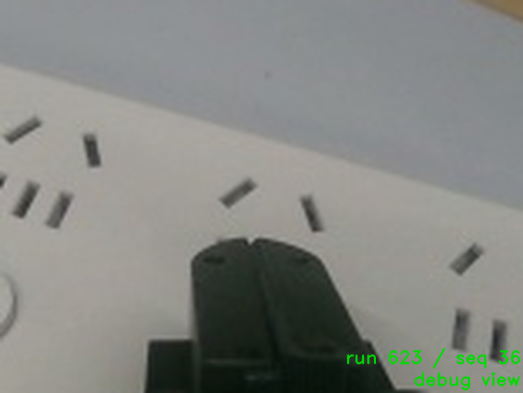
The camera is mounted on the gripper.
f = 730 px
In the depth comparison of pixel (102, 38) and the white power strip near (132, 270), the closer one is the white power strip near (132, 270).
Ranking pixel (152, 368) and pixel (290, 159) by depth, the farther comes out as pixel (290, 159).
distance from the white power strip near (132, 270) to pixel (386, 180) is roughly 5.2 cm
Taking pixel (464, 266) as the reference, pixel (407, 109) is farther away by 6.2 cm.
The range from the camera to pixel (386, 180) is 14.1 cm.
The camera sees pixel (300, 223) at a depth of 13.2 cm.
